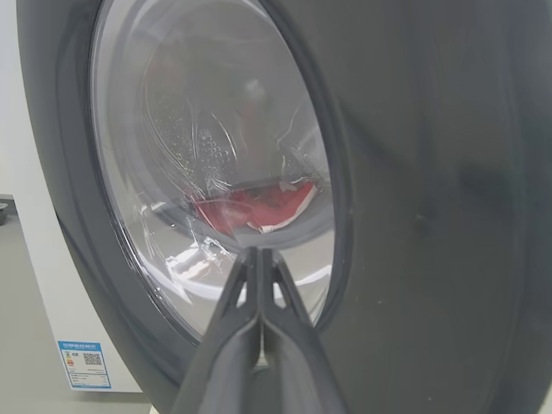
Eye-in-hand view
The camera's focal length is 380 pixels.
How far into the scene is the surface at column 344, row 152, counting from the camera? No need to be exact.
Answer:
129 millimetres.
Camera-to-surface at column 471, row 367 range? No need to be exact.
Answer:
123 millimetres.
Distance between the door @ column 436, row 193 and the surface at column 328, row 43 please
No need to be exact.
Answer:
57 millimetres.
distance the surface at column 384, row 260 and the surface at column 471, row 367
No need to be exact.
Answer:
42 millimetres.
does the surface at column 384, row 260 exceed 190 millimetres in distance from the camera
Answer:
No.
